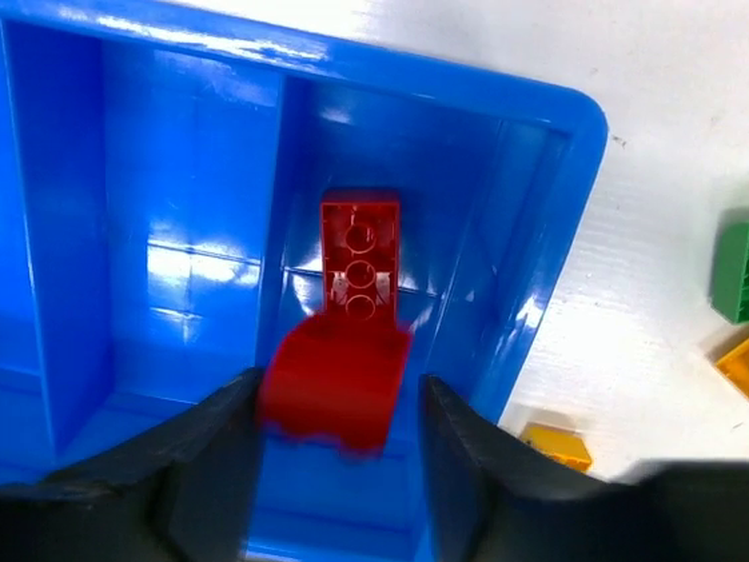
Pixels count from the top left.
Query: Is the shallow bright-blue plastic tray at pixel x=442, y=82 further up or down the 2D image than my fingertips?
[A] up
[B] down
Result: A
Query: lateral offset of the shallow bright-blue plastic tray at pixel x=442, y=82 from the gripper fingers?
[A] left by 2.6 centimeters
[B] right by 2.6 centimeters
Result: B
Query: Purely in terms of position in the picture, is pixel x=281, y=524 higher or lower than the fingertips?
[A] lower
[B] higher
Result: A
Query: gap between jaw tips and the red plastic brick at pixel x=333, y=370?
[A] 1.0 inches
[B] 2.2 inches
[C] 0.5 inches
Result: C
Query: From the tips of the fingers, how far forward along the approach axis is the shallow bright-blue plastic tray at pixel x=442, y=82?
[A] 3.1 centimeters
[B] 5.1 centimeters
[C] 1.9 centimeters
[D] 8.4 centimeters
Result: B
